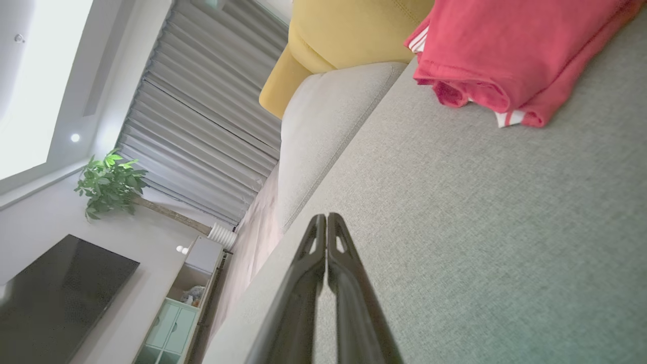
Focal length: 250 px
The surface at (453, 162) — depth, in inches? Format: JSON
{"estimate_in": 7.7}
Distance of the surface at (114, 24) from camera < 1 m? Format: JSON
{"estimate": false}
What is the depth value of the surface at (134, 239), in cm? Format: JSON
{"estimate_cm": 287.1}
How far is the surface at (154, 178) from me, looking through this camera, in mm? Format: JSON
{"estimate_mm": 3753}
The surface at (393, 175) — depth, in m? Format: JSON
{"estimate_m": 0.251}
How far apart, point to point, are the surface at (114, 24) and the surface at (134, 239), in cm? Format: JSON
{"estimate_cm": 244.8}
